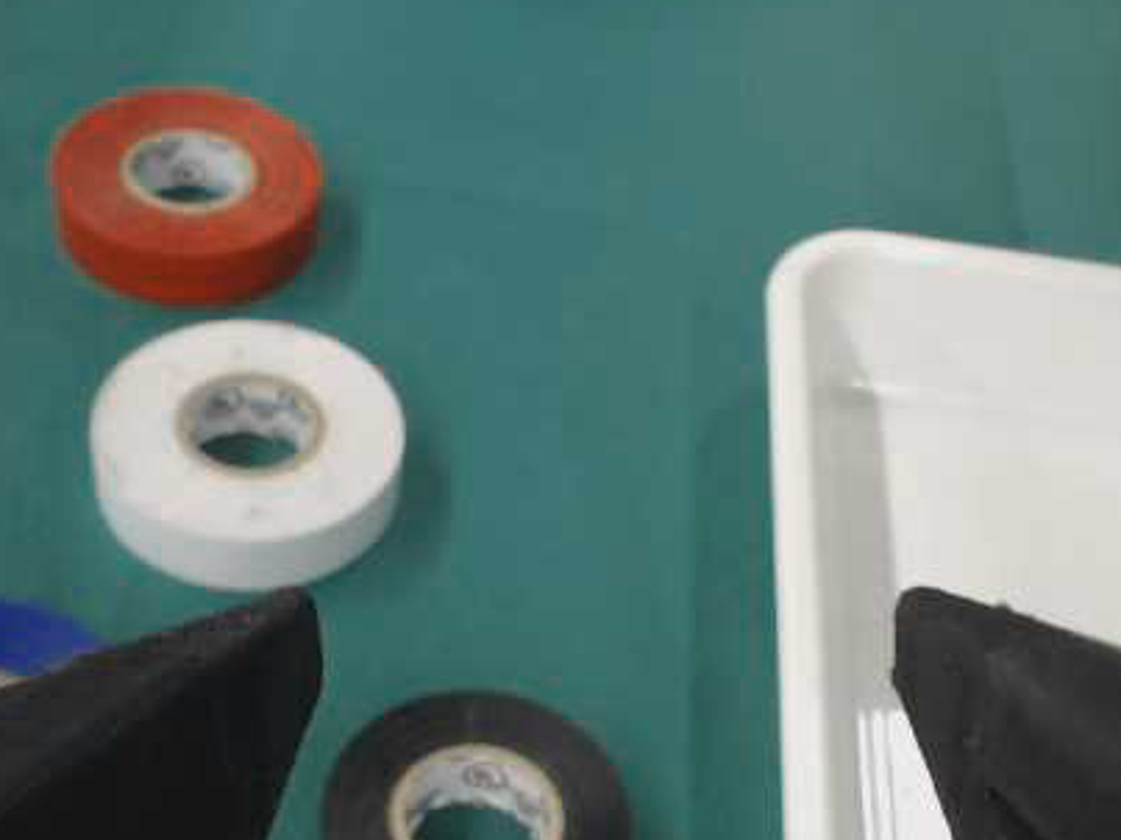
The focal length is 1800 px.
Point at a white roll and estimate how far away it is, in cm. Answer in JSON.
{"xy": [257, 382], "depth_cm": 45.1}
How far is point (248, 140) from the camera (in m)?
0.510
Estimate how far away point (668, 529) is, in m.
0.466
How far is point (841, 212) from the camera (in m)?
0.568
